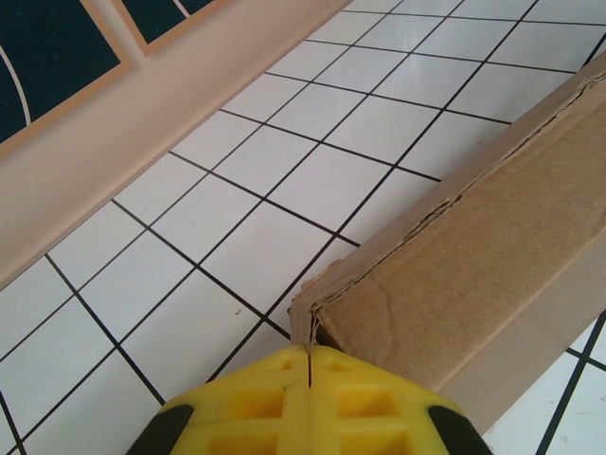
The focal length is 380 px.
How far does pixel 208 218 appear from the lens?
16.18 inches

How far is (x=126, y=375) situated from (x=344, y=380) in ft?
1.00

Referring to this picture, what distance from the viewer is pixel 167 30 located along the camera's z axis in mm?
495

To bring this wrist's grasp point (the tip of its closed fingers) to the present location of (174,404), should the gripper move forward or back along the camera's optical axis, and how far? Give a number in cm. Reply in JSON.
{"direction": "back", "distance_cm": 2.8}

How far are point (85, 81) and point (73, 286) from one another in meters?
0.25

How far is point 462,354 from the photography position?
111mm

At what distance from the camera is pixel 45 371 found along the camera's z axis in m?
0.34

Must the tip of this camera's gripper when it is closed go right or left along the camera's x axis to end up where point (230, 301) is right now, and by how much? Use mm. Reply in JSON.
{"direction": "left", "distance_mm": 64}

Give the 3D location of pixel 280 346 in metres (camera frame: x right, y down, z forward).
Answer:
(-0.016, 0.091, 0.293)

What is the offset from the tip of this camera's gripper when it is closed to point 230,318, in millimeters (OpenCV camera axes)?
(-62, 43, 228)

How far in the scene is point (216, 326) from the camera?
1.054ft

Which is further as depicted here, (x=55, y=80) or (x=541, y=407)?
(x=55, y=80)

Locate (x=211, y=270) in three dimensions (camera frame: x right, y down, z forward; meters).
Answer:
(-0.087, 0.040, 0.362)

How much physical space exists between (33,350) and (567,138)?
17.86 inches

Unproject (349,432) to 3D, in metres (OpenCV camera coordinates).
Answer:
(0.008, 0.032, 0.058)

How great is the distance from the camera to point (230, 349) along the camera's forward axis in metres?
0.30

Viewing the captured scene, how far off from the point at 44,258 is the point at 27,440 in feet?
0.71

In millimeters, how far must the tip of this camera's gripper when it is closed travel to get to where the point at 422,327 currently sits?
43

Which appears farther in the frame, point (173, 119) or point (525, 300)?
point (173, 119)

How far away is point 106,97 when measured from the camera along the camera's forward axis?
472 millimetres

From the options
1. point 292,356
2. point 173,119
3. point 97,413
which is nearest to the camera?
point 292,356

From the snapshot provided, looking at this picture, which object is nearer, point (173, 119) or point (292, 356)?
point (292, 356)

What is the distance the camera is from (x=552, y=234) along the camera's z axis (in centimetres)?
13.1

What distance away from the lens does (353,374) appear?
2.97 inches

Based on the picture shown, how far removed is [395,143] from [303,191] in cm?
11.3

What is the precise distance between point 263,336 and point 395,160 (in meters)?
0.22

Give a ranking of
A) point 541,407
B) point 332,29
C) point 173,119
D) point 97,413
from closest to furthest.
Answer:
1. point 541,407
2. point 97,413
3. point 173,119
4. point 332,29
